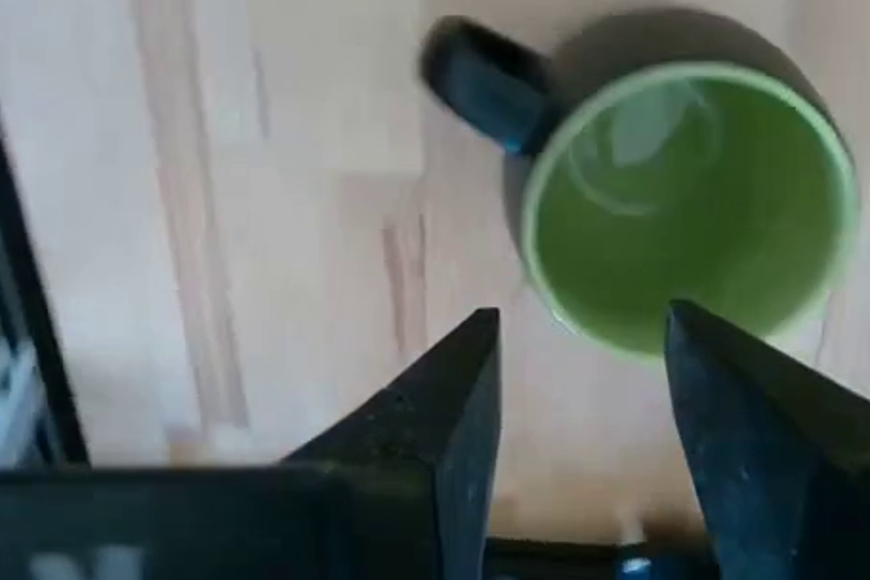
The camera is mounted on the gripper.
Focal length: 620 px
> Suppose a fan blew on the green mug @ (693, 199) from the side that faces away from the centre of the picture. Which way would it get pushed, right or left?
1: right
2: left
2: left
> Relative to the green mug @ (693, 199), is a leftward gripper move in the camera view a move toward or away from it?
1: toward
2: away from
2: away from
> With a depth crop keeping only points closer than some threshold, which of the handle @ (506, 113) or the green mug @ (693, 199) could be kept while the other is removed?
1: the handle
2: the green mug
1: the handle
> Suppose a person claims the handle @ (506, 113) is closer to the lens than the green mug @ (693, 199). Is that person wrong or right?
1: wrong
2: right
2: right
